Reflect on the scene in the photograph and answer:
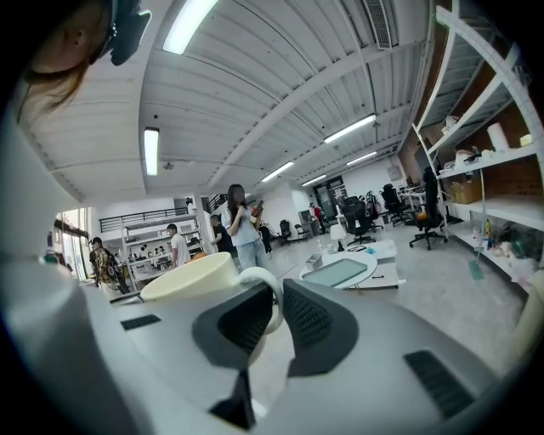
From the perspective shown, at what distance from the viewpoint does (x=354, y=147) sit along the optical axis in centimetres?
399.2

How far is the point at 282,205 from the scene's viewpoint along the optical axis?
227.93 inches

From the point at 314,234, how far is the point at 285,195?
2197 millimetres

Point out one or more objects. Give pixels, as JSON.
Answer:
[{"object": "cup", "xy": [189, 278]}]

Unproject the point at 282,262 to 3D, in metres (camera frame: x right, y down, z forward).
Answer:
(0.212, 1.307, 3.577)

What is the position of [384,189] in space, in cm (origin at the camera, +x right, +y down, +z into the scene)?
(358.4, -91.4, 341.6)

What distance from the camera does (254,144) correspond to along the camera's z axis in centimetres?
274.5

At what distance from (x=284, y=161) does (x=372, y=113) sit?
108.66 inches

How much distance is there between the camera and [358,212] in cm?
242.7

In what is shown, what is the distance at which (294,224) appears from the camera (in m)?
5.648

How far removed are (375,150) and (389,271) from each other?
499.9 centimetres

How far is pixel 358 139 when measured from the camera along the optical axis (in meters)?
3.486

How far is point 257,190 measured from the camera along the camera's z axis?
553.0 centimetres

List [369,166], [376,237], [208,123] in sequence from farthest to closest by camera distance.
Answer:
[369,166], [376,237], [208,123]

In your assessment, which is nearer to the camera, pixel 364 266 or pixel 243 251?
pixel 364 266

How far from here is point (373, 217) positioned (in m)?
3.295

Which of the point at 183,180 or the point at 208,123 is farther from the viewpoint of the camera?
the point at 183,180

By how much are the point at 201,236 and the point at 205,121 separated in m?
2.986
